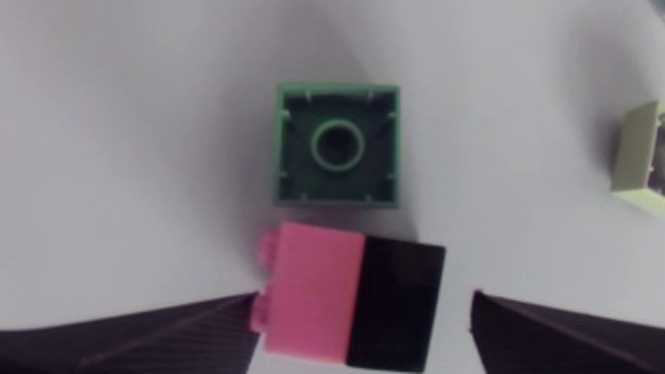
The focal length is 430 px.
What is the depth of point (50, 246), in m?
0.117
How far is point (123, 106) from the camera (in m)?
0.123
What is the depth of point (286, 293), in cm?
9.6
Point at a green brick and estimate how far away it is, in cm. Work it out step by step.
Location: (337, 118)
Edges: (275, 143), (396, 146)
Apparent size = √((396 - 275)² + (146 - 143)²) = 121 px
True size ≈ 3.1 cm
Distance from the camera = focal length · true size / apparent size = 430 · 3.1 / 121 = 11.0 cm
